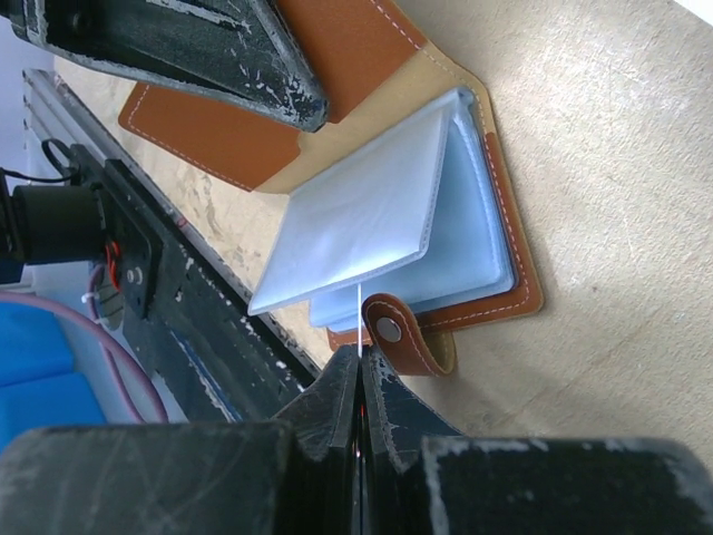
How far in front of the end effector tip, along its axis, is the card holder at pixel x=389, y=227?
~22 millimeters.
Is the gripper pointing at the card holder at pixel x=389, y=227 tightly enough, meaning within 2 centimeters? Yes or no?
No.
